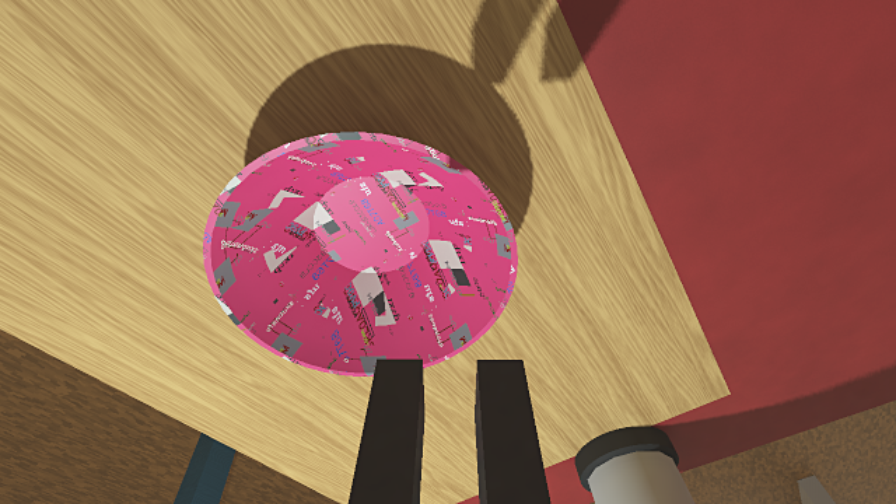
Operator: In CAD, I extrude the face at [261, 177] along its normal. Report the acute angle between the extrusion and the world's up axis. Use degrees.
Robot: Approximately 53 deg.
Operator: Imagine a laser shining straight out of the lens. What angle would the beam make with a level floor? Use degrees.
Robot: Approximately 54 deg.
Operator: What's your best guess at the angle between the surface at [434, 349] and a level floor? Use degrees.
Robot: Approximately 55 deg.
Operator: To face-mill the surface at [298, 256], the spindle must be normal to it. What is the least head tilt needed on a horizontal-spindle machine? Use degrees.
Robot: Approximately 43 deg.
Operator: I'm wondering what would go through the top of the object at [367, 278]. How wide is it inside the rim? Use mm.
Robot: Approximately 136 millimetres.
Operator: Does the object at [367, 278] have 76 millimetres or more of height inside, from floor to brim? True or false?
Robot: False.
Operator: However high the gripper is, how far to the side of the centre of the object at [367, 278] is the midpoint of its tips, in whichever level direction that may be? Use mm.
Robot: Approximately 43 millimetres.
